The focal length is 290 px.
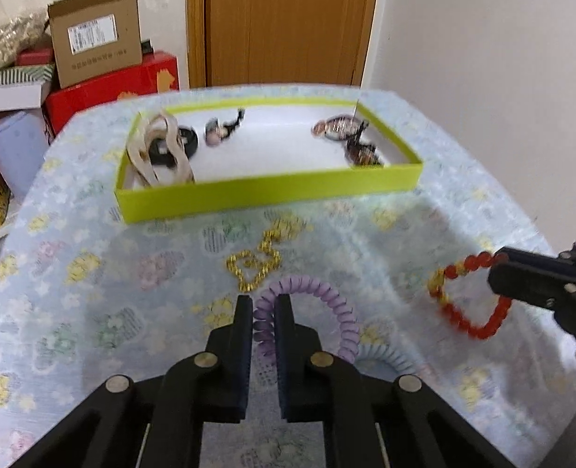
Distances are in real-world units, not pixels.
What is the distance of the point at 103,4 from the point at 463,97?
1.379 metres

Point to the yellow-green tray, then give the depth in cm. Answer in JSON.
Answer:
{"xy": [266, 188], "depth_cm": 22.3}

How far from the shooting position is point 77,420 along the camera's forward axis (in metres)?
0.045

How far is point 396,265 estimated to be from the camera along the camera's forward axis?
21.0 centimetres

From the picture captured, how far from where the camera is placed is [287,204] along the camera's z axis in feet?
0.791

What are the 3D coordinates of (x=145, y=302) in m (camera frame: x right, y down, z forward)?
(-0.091, 0.045, 0.165)

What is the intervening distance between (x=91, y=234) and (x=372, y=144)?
30.9 centimetres

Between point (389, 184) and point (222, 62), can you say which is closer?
point (389, 184)

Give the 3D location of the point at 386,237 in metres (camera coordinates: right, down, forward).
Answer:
(0.082, 0.003, 0.230)

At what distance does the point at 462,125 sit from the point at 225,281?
1.350m

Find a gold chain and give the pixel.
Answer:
(257, 265)

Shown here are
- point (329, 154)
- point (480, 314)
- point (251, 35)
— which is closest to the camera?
point (480, 314)

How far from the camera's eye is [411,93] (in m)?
1.240

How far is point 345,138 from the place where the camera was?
1.054 feet

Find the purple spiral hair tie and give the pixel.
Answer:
(336,307)

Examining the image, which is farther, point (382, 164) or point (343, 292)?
point (382, 164)

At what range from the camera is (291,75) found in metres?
1.098

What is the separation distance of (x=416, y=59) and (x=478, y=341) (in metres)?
1.405

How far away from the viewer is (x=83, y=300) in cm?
15.6

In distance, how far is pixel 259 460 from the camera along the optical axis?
0.112m
